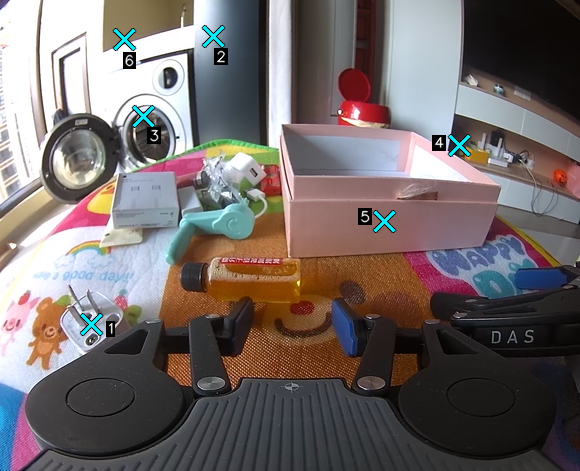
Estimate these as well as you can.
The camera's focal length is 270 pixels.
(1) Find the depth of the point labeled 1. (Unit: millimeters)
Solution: 124 mm
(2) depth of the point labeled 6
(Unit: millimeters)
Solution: 980 mm
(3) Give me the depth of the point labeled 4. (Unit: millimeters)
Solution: 1550 mm
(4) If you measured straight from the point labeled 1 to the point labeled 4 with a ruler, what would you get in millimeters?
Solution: 2053 mm
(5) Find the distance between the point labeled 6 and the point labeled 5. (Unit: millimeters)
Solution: 1674 mm
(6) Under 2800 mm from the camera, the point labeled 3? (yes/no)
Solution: yes
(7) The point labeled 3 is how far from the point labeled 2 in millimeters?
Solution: 617 mm
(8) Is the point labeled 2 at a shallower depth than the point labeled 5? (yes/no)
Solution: no
